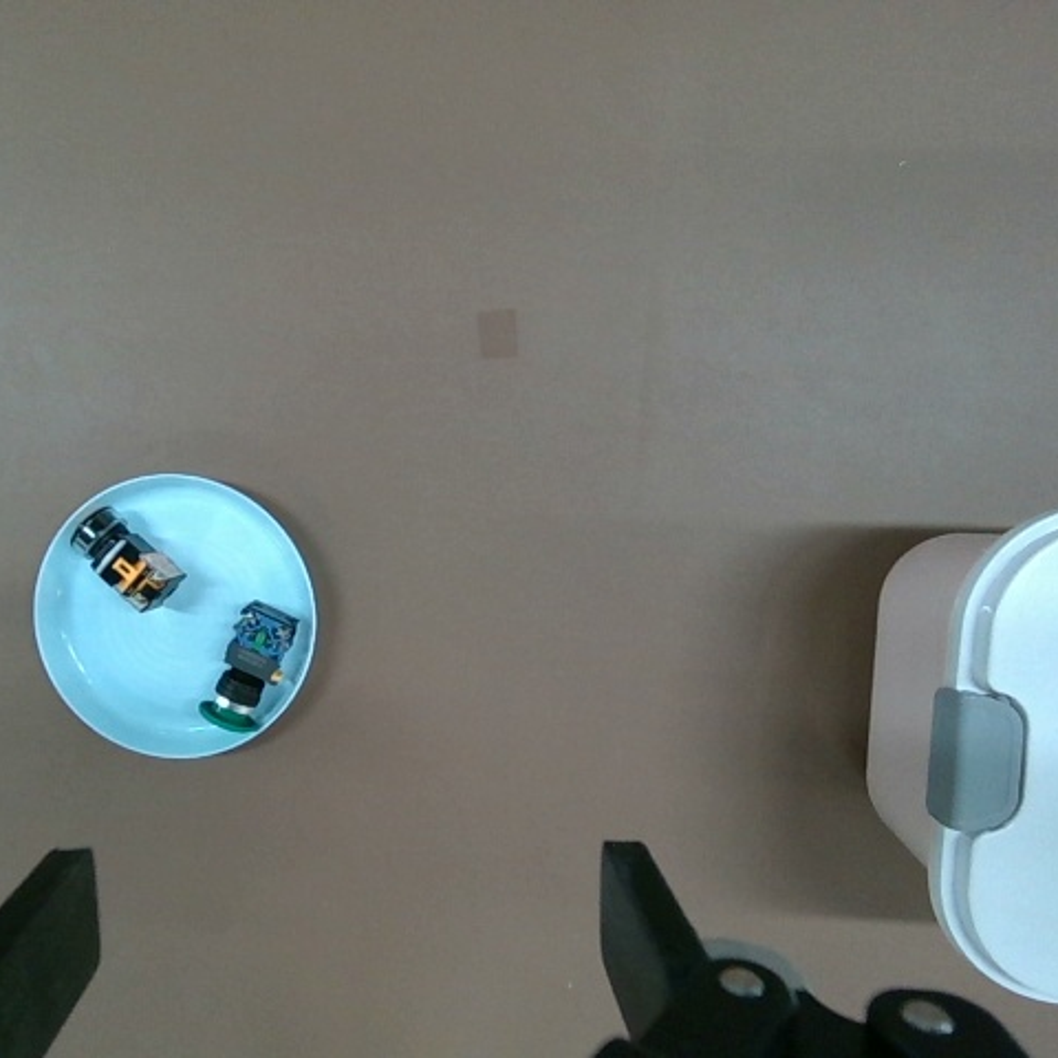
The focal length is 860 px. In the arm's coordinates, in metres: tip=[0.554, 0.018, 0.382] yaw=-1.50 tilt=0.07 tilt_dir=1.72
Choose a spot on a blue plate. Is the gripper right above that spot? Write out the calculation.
Blue plate: pixel (128, 671)
Spot straight below the gripper: (434, 577)
Gap right in the picture ≈ -0.206 m
Gap up in the picture ≈ -0.061 m
Picture right, in the arm's axes = (cos(yaw), sin(yaw)) = (cos(-1.50), sin(-1.50)) = (0.071, -0.997)
Picture up, in the arm's axes = (-sin(yaw), cos(yaw)) = (0.997, 0.071)
Move = gap right × picture right + gap up × picture up = -0.206 × (0.071, -0.997) + (-0.061) × (0.997, 0.071) = (-0.075, 0.201) m
Target = tip + move = (0.554, 0.018) + (-0.075, 0.201) = (0.479, 0.219) m
Length of the move = √((-0.075)² + 0.201²) = 0.215 m
Lined up (within 0.02 m)? 0.215 ≥ 0.02, so no
